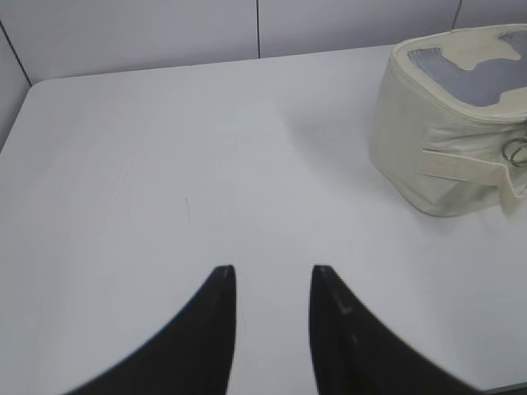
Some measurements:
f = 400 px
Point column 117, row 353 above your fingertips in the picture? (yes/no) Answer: No.
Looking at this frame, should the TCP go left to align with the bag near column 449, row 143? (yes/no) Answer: No.
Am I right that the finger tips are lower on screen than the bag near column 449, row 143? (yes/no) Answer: Yes.
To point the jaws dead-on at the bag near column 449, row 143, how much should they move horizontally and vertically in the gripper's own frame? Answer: 17.5 cm to the right and 3.2 cm down.
